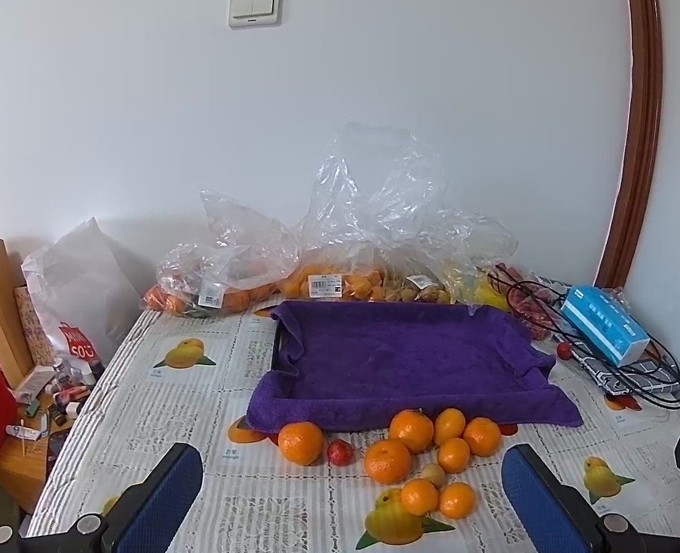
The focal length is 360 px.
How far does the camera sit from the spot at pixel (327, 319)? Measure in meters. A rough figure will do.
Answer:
The spot at pixel (327, 319) sits about 0.51 metres away.
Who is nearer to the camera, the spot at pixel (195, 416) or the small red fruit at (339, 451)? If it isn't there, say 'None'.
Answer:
It's the small red fruit at (339, 451).
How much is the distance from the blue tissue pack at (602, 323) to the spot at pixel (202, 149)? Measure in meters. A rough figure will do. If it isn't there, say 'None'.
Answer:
I'd say 0.74 metres.
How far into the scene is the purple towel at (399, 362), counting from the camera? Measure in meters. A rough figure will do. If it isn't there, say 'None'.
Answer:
The camera is 0.45 metres from the purple towel at (399, 362).
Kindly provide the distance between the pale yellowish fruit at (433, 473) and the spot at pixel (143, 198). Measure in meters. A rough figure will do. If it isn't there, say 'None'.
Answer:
0.67 metres
